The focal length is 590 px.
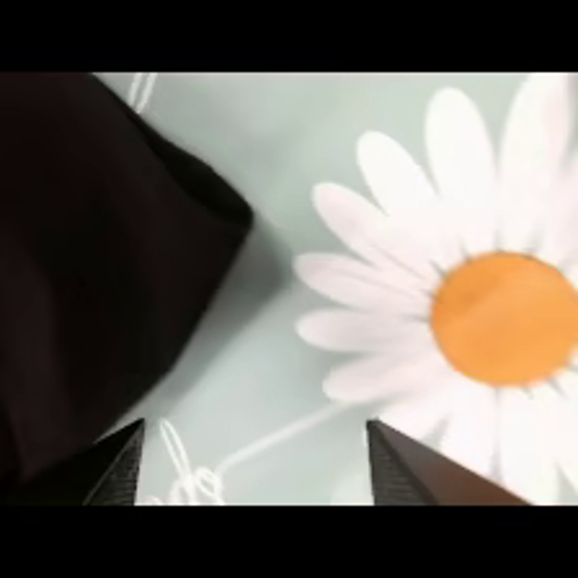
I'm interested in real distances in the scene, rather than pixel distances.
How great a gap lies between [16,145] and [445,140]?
0.468 ft

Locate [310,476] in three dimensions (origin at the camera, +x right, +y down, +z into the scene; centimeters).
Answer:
(2.1, 5.4, 20.5)

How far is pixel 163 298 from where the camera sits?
0.21 m

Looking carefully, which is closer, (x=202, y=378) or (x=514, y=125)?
(x=514, y=125)

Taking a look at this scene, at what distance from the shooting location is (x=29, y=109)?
0.654ft

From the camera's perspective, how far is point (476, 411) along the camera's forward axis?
0.550 feet

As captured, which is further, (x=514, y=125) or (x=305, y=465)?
(x=305, y=465)

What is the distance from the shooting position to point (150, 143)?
0.19 metres

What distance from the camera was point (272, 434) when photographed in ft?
0.68

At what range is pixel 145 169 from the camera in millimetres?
189

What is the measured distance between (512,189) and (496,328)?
3.7 cm

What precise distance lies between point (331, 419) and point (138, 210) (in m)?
0.09

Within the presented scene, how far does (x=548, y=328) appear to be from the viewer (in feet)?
0.49

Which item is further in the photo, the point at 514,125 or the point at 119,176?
the point at 119,176

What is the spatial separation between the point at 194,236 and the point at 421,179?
0.240 ft

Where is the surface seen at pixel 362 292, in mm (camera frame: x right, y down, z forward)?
(32, -8, 172)

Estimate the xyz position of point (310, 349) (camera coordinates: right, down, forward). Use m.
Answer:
(0.019, 0.009, 0.187)

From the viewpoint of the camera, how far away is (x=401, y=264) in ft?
0.54

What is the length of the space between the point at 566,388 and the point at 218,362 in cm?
10.8

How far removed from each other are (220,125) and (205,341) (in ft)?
0.24

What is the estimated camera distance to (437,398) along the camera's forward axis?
17.3cm
